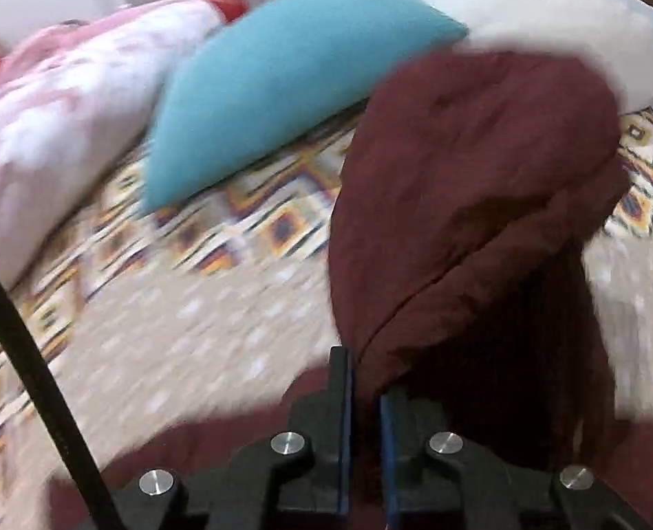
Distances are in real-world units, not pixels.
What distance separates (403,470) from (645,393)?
255 millimetres

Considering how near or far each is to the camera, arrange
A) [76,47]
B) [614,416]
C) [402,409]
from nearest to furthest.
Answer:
[402,409]
[614,416]
[76,47]

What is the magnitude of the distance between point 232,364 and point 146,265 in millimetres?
193

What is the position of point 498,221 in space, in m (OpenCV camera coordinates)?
(0.043, -0.011, 0.100)

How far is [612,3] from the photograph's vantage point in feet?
1.118

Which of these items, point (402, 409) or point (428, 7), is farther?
point (428, 7)

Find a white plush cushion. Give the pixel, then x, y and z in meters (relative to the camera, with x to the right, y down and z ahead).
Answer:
(556, 9), at (0.254, -0.287, 0.358)

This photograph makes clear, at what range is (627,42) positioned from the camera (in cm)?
34.4

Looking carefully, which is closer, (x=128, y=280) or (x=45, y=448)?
(x=45, y=448)

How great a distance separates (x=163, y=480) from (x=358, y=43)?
43.7 centimetres

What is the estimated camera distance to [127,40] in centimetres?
63.7

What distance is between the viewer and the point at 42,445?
31.5 centimetres

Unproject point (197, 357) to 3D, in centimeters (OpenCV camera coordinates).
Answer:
(-11.0, 7.9, 34.4)

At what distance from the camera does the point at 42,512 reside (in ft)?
0.878

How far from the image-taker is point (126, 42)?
63.2 centimetres

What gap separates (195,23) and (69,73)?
281 millimetres

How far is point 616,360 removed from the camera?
9.61 inches

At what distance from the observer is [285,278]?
0.376 m
